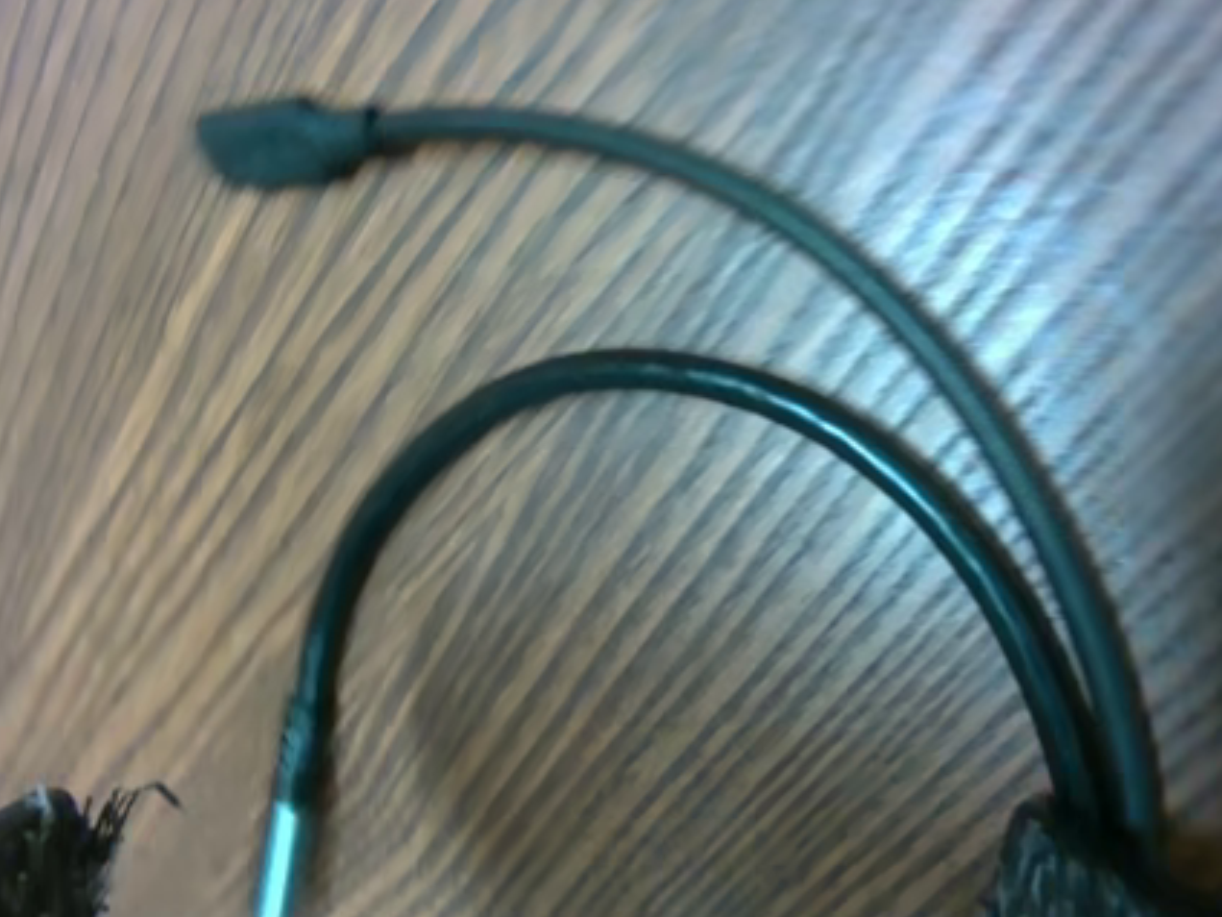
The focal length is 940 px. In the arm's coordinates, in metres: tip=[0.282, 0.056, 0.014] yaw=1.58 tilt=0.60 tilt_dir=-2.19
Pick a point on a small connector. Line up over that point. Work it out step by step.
Small connector: pixel (278, 145)
Spot straight below the gripper: (667, 762)
Gap right in the picture ≈ -0.065 m
Gap up in the picture ≈ 0.085 m
Picture right, in the arm's axes = (cos(yaw), sin(yaw)) = (cos(1.58), sin(1.58)) = (-0.009, 1.000)
Picture up, in the arm's axes = (-sin(yaw), cos(yaw)) = (-1.000, -0.009)
Move = gap right × picture right + gap up × picture up = -0.065 × (-0.009, 1.000) + 0.085 × (-1.000, -0.009) = (-0.084, -0.066) m
Target = tip + move = (0.282, 0.056) + (-0.084, -0.066) = (0.198, -0.010) m
Distance to move = √((-0.084)² + (-0.066)²) = 0.107 m
Lined up before the move (within 0.02 m)? 0.107 ≥ 0.02, so no
